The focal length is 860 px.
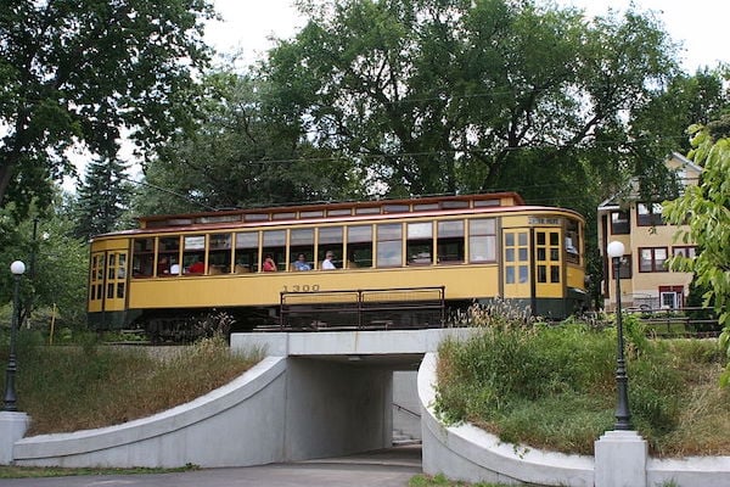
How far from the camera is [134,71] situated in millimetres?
24000

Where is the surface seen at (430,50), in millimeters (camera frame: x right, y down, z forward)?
(2522, -7472, 33219)

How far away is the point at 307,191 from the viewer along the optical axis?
1380 inches

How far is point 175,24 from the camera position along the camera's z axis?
2395 centimetres

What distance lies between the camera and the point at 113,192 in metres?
54.6

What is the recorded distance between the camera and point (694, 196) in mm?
8625

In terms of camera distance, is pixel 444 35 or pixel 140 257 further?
pixel 444 35

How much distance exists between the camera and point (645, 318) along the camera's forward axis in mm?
22500

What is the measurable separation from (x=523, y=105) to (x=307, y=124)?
345 inches

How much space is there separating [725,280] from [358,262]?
14414 millimetres

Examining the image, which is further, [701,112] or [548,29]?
[701,112]

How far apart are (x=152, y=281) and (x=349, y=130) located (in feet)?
44.7

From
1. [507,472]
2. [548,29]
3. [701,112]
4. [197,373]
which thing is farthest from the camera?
[701,112]

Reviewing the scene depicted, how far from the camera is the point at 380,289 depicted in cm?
2148

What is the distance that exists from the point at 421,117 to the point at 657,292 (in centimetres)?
1852

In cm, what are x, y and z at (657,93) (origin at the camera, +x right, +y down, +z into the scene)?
(1128, -579, 3306)

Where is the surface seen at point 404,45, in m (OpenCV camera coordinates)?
(1.56, -7.80, 33.81)

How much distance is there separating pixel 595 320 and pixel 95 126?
14699 mm

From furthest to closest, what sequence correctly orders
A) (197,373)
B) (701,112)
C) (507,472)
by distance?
(701,112) > (197,373) > (507,472)

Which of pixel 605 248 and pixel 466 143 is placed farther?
pixel 605 248

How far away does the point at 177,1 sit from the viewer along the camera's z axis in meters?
23.5

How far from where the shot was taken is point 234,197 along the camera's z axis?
35.9m

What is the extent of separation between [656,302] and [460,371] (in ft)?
98.4
